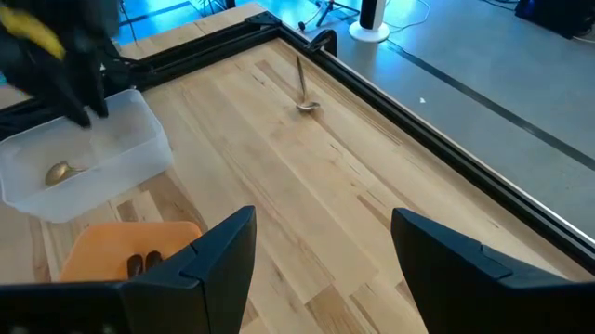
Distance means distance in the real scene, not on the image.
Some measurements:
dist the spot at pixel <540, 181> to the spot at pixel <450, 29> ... 140.3 centimeters
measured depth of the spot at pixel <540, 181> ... 143.5 centimeters
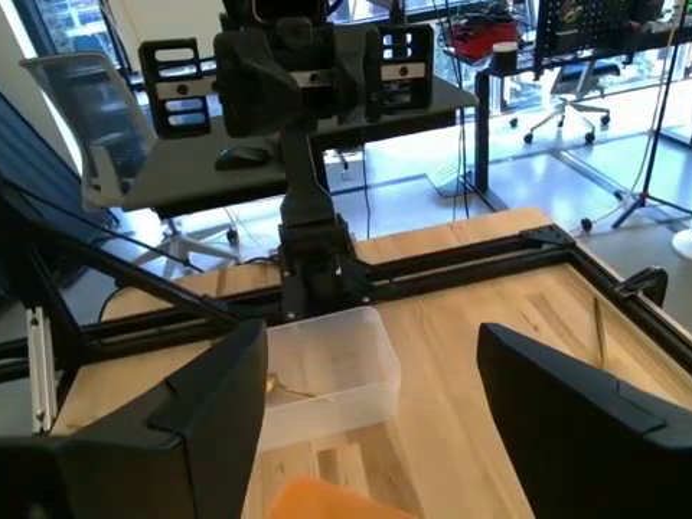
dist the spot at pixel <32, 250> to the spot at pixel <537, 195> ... 261.9 centimeters
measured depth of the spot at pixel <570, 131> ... 338.7 centimeters
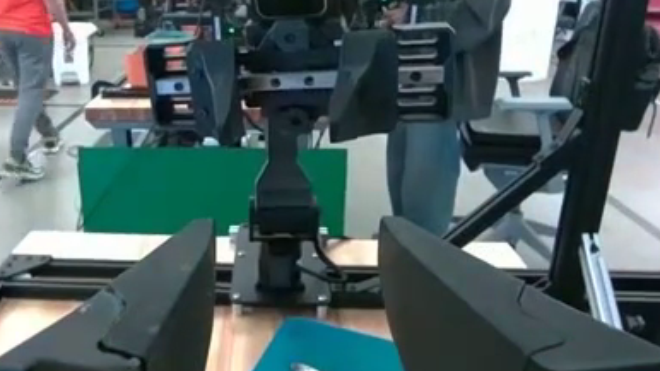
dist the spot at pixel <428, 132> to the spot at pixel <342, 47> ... 168.7 centimeters
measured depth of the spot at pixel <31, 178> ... 323.6 centimeters
